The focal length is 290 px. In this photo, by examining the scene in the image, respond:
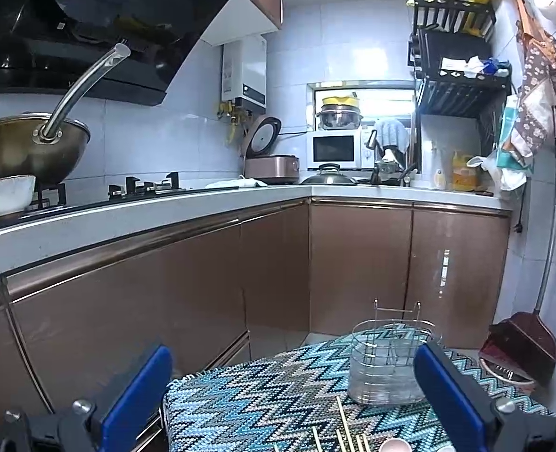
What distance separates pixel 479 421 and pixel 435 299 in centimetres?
126.6

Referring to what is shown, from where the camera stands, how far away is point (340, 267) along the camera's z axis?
1.27 m

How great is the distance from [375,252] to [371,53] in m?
1.31

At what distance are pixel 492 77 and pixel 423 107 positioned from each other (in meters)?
0.54

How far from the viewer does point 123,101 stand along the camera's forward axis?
92.7cm

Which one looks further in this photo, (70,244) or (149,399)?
(70,244)

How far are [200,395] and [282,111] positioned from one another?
176.5 cm

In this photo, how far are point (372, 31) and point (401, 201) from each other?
1280mm

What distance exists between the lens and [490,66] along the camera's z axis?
2.703 feet

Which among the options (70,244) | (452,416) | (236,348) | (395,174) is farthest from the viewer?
(395,174)

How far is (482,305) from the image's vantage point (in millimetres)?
1028

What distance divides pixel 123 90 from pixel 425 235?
132.8cm

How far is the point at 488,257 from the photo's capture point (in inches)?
39.35

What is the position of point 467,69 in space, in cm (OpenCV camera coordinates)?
(76.0, -67.8, 87.9)

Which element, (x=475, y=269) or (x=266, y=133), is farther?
(x=266, y=133)

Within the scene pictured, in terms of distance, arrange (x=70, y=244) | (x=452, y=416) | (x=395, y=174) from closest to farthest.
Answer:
(x=452, y=416) → (x=70, y=244) → (x=395, y=174)

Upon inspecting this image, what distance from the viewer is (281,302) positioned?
1020 mm

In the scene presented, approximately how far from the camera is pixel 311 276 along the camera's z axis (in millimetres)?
1331

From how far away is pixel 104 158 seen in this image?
0.90 meters

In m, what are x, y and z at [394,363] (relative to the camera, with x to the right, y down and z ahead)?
(0.178, 0.207, 0.380)

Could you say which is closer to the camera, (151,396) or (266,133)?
(151,396)

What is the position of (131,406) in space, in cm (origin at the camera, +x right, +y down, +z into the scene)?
(-4.9, 5.7, 7.2)

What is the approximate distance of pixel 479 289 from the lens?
1028 millimetres
